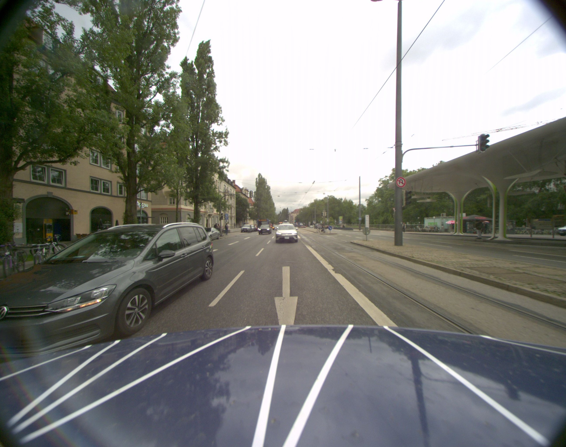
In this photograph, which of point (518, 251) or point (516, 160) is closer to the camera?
point (518, 251)

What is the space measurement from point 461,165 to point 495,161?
210cm

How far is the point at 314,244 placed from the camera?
15.4 m

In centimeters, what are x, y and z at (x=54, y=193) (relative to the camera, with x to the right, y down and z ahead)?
(-2033, -281, 1756)

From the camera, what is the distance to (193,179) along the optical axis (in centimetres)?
2749

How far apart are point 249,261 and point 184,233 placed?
442 cm

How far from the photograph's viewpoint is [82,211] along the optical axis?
20.0 m

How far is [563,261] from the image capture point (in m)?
8.51

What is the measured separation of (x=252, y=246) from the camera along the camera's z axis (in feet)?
48.9

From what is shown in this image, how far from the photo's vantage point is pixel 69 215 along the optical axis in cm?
1873

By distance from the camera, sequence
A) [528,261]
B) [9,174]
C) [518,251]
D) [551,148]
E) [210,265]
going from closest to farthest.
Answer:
[210,265]
[528,261]
[9,174]
[518,251]
[551,148]

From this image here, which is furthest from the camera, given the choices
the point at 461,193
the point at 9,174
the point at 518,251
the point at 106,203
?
the point at 461,193

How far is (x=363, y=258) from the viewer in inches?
356

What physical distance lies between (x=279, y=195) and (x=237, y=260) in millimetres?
45015

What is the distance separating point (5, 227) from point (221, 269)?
10.7m

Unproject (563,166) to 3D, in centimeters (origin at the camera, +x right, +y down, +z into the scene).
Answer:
(2468, -527, 1758)

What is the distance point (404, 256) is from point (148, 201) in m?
31.7

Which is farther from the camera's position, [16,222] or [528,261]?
[16,222]

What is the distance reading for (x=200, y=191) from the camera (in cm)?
2745

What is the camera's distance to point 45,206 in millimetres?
17010

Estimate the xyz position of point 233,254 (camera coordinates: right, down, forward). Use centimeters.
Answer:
(-290, 165, 1140)

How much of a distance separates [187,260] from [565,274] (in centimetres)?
989

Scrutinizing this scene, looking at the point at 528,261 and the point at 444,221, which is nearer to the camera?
the point at 528,261
